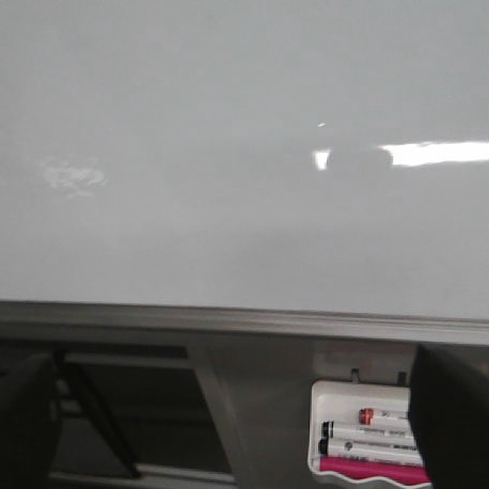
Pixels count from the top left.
In this image, is the white marker at 373,416 less than 0.9 metres from the tips of the fingers? Yes or no? Answer: Yes
